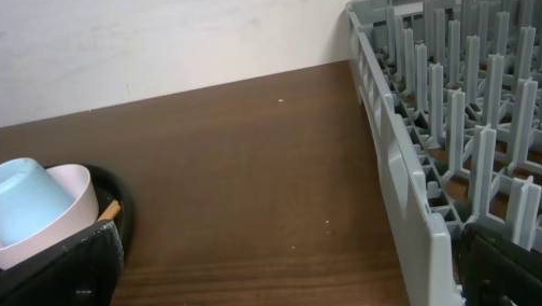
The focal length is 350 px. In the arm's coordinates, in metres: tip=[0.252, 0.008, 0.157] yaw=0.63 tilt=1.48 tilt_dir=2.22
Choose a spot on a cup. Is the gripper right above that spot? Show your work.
Cup: at (20, 199)
Where the gripper would land: below the picture
Gap right in the picture: about -0.276 m
Gap up in the picture: about 0.174 m
Picture right, in the arm's axes = (cos(yaw), sin(yaw)) = (cos(0.63), sin(0.63)) = (0.808, 0.589)
Picture up, in the arm's axes = (-sin(yaw), cos(yaw)) = (-0.589, 0.808)
Move = gap right * picture right + gap up * picture up = -0.276 * (0.808, 0.589) + 0.174 * (-0.589, 0.808) = (-0.325, -0.022) m
New position = tip + move = (0.252, 0.008) + (-0.325, -0.022) = (-0.073, -0.014) m
Distance to move = sqrt((-0.325)^2 + (-0.022)^2) = 0.326 m
Lined up (within 0.02 m)? 0.326 >= 0.02, so no
